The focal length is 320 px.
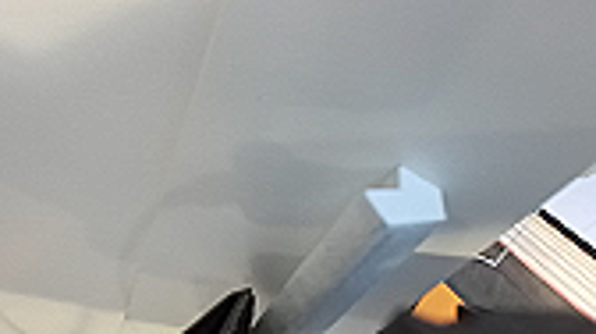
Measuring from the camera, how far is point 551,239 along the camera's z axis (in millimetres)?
3066

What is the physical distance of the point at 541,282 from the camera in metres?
2.38

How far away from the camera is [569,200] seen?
3.23 m

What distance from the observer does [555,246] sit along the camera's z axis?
9.766 ft

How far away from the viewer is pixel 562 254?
2.93m
